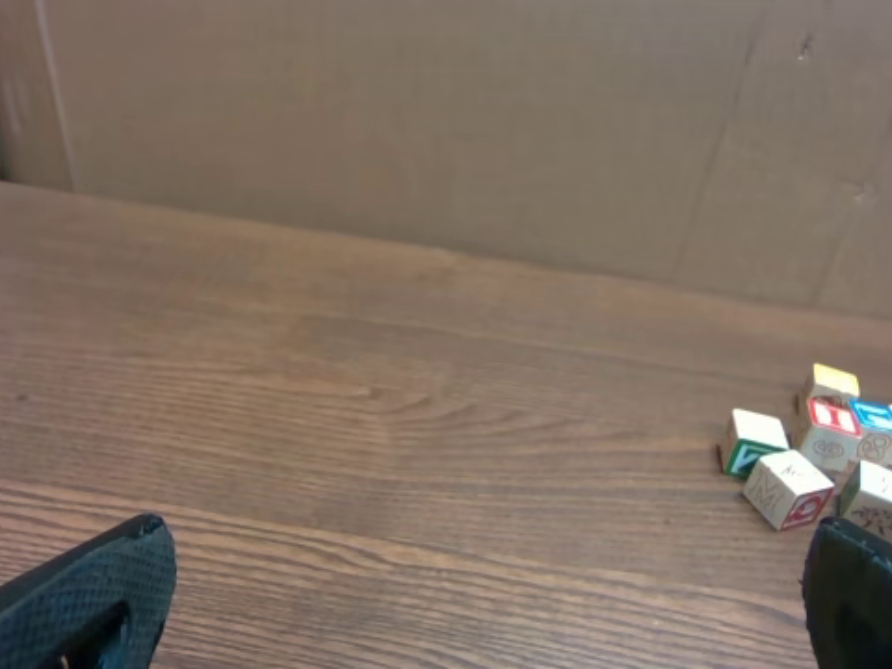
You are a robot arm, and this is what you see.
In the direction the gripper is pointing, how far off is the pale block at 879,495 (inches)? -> Approx. 7.4 inches.
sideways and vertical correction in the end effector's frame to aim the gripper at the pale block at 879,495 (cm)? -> The gripper should go 22.2 centimeters to the right and 15.2 centimeters down.
